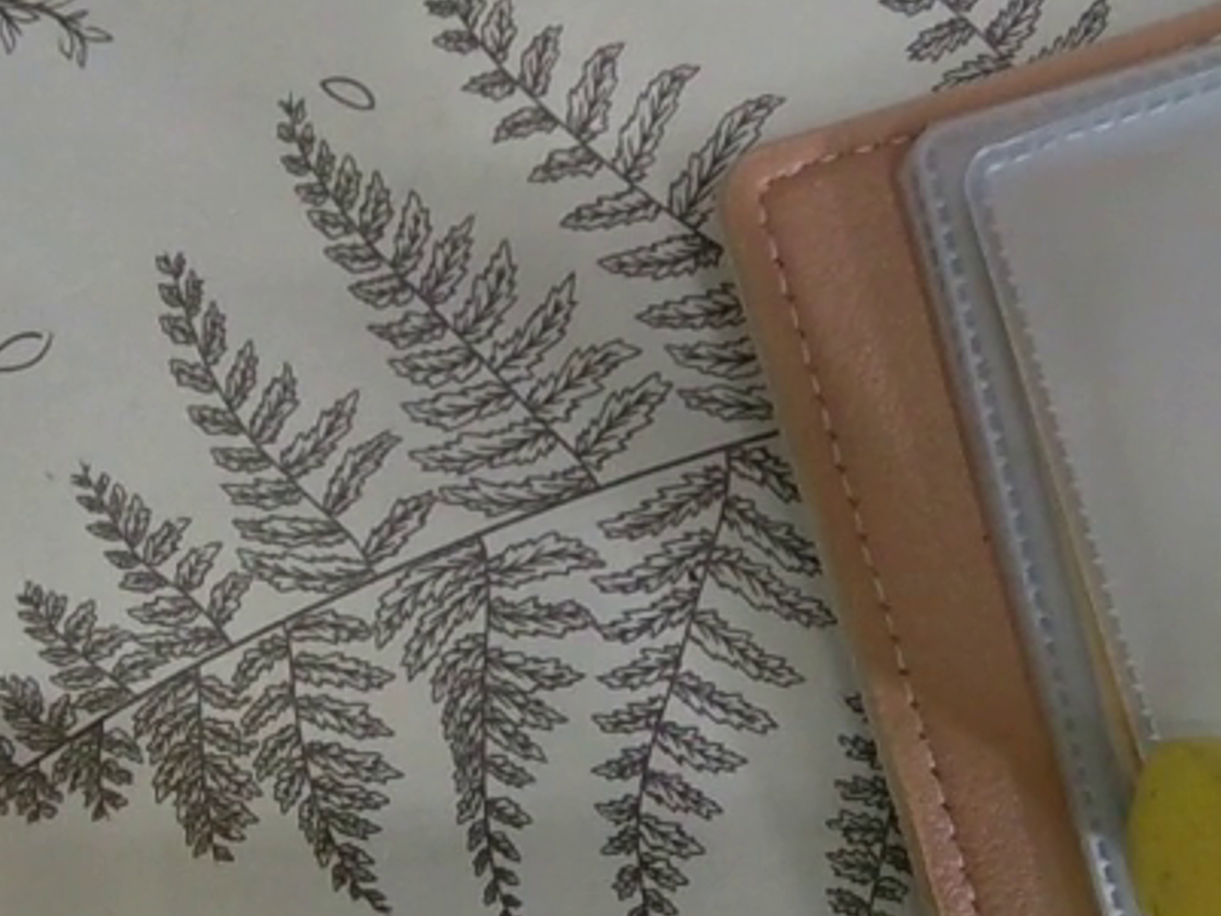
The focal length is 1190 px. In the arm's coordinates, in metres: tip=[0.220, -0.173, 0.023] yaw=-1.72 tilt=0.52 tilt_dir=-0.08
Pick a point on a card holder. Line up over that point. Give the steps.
Card holder: at (963, 527)
Where the gripper would land: (542, 775)
Gap right in the picture ≈ 0.035 m
Gap up in the picture ≈ 0.021 m
Picture right, in the arm's axes = (cos(yaw), sin(yaw)) = (cos(-1.72), sin(-1.72)) = (-0.149, -0.989)
Picture up, in the arm's axes = (-sin(yaw), cos(yaw)) = (0.989, -0.149)
Move = gap right × picture right + gap up × picture up = 0.035 × (-0.149, -0.989) + 0.021 × (0.989, -0.149) = (0.016, -0.038) m
Target = tip + move = (0.220, -0.173) + (0.016, -0.038) = (0.236, -0.211) m
Length of the move = √(0.016² + (-0.038)²) = 0.041 m
Already lined up (within 0.02 m)? 0.041 ≥ 0.02, so no
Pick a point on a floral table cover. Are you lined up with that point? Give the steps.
Floral table cover: at (144, 111)
Where the gripper would land: (542, 775)
Gap right in the picture ≈ -0.036 m
Gap up in the picture ≈ 0.060 m
Picture right, in the arm's axes = (cos(yaw), sin(yaw)) = (cos(-1.72), sin(-1.72)) = (-0.149, -0.989)
Picture up, in the arm's axes = (-sin(yaw), cos(yaw)) = (0.989, -0.149)
Move = gap right × picture right + gap up × picture up = -0.036 × (-0.149, -0.989) + 0.060 × (0.989, -0.149) = (0.065, 0.027) m
Target = tip + move = (0.220, -0.173) + (0.065, 0.027) = (0.285, -0.146) m
Length of the move = √(0.065² + 0.027²) = 0.070 m
Lined up (within 0.02 m)? 0.070 ≥ 0.02, so no
